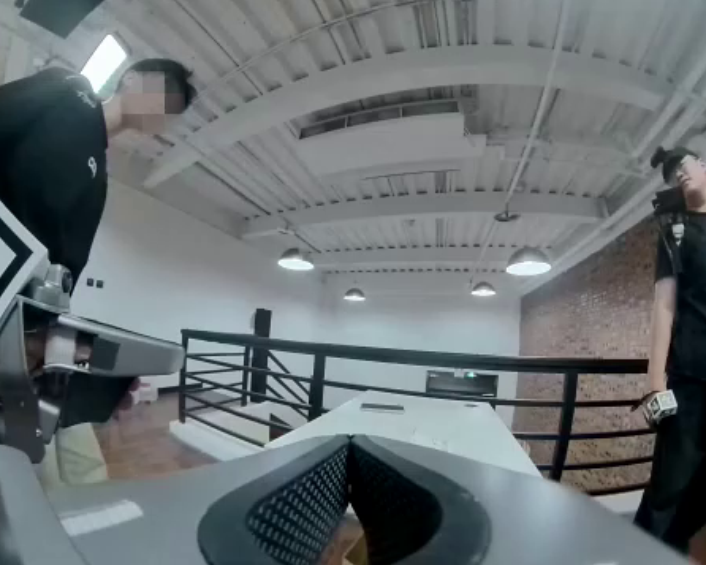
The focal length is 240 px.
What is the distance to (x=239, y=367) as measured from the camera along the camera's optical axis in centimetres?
164.4

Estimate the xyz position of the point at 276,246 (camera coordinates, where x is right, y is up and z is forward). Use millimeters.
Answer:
(-1673, 821, 5134)

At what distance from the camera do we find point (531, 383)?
4355 millimetres

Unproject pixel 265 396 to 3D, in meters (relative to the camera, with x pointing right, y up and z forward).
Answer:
(-0.607, -0.769, 1.456)

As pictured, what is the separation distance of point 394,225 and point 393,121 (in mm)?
2548

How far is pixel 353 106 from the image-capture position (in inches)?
77.72

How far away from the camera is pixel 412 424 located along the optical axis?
0.661m

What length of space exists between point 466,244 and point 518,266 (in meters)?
2.368

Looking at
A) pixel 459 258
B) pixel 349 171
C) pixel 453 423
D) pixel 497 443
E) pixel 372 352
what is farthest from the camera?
pixel 459 258

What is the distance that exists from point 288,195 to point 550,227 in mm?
4217

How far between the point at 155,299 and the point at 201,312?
0.799 metres

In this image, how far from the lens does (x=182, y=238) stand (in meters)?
3.177

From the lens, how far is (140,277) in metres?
2.574

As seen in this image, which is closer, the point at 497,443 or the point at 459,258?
the point at 497,443

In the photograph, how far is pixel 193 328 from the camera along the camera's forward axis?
130.70 inches

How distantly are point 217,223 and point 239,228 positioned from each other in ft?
1.581

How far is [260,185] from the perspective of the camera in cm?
330.0

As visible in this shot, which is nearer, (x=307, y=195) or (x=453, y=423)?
(x=453, y=423)

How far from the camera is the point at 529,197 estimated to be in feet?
8.626

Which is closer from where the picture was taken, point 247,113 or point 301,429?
point 301,429

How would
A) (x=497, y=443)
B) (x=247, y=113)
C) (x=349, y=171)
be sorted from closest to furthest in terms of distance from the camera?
(x=497, y=443) → (x=247, y=113) → (x=349, y=171)

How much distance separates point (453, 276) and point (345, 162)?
483.8cm

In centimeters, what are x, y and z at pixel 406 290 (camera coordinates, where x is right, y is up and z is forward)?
(144.2, -20.0, 642.8)
